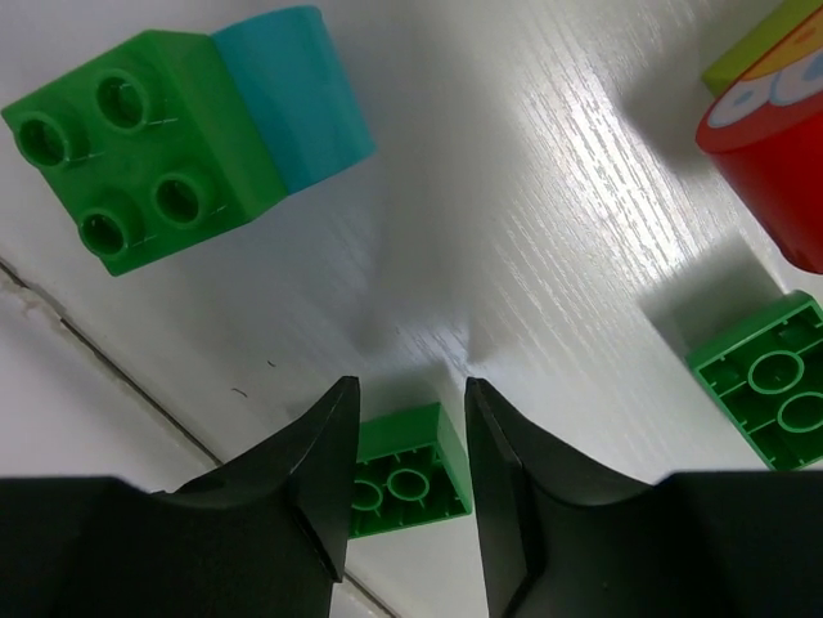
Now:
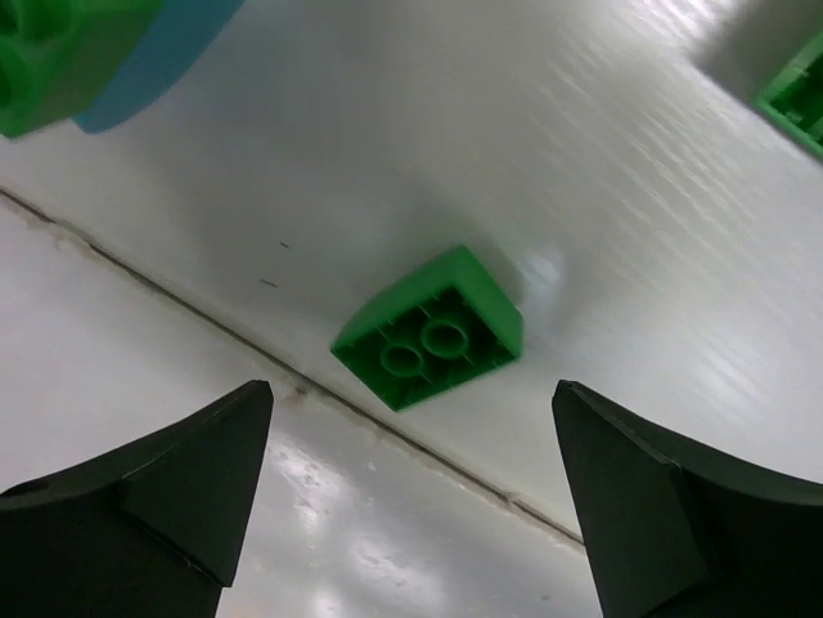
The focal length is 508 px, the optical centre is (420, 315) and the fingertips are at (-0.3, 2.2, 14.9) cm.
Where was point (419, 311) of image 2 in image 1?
[393, 458]
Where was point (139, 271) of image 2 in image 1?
[105, 353]
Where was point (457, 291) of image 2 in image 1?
[433, 449]
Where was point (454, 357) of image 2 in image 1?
[410, 500]
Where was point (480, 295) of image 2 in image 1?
[450, 455]
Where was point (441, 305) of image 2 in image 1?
[414, 456]
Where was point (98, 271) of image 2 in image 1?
[64, 346]
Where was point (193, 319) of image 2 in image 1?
[149, 411]
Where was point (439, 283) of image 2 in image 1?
[418, 440]
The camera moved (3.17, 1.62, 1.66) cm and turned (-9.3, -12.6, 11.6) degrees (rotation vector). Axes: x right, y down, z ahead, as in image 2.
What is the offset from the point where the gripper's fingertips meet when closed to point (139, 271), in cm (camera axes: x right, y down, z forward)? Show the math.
Match in image 1: (105, 353)
Lens distortion: small
Without the rotation = (105, 353) rotated by (9.3, 12.6, -11.6) degrees = (249, 316)
Disparity in x = 249 - 139 = 110 px
Pixels from centre = 249 - 420 = -171 px
Depth = (focal length * move right - pixels from centre * move ahead) / disparity = (508 * 3.17 - (-171) * 1.66) / 110 = (1610.36 - (-283.86)) / 110 = 1894.22 / 110 = 17.2 cm
Right of the camera = (x - centre x) * depth / focal length = (139 - 420) * 17.2 / 508 = -9.5 cm
Down from the camera = (y - centre y) * depth / focal length = (271 - 315) * 17.2 / 508 = -1.5 cm
Offset = (right, down, depth) - fingertips = (-9.5, -1.5, 17.2) - (-0.3, 2.2, 14.9) = (-9.2, -3.7, 2.3) cm
Between the fingers? no
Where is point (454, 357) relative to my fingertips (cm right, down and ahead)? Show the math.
Match in image 1: (410, 500)
Lens distortion: small
Without the rotation = (410, 500) rotated by (9.3, 12.6, -11.6) degrees = (549, 402)
Disparity in x = 549 - 454 = 95 px
Pixels from centre = 549 - 420 = 129 px
Depth = (focal length * move right - pixels from centre * move ahead) / disparity = (508 * 3.17 - 129 * 1.66) / 95 = (1610.36 - 214.14) / 95 = 1396.22 / 95 = 14.7 cm
Right of the camera = (x - centre x) * depth / focal length = (454 - 420) * 14.7 / 508 = 1.0 cm
Down from the camera = (y - centre y) * depth / focal length = (357 - 315) * 14.7 / 508 = 1.2 cm
Offset = (right, down, depth) - fingertips = (1.0, 1.2, 14.7) - (-0.3, 2.2, 14.9) = (1.3, -1.0, -0.2) cm
Between the fingers? maybe
